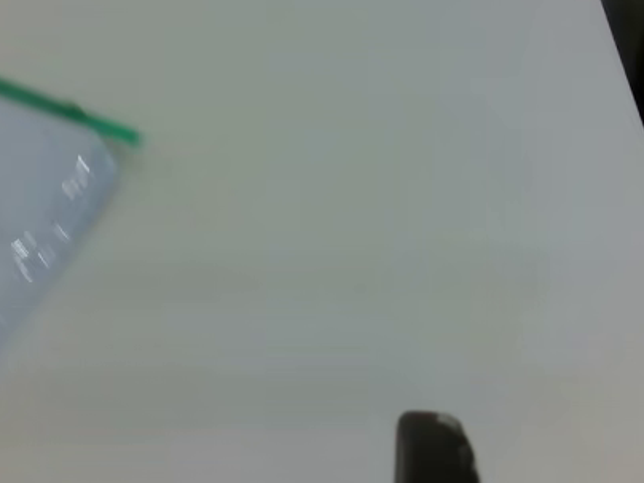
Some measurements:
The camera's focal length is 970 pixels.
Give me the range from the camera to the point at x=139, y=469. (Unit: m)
Looks like 0.506 m.
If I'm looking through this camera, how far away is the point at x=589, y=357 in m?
That's 0.556 m.
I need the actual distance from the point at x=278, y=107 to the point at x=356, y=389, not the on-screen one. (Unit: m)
Roughly 0.206 m.
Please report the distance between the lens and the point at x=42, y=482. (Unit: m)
I'd say 0.500 m.
